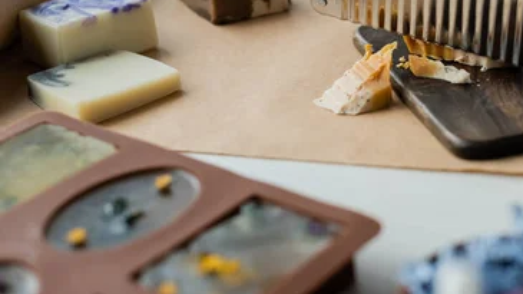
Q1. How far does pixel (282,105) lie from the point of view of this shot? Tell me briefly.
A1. Looks like 0.787 meters.

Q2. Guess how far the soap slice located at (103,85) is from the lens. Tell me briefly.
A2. Roughly 0.782 meters.

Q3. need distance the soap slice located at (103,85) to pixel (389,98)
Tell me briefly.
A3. Best guess: 0.156 meters.

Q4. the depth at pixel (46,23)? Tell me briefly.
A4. Maybe 0.815 meters.

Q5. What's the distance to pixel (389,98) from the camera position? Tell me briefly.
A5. It's 0.787 meters away.

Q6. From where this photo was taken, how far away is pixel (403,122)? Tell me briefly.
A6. Depth: 0.770 meters.

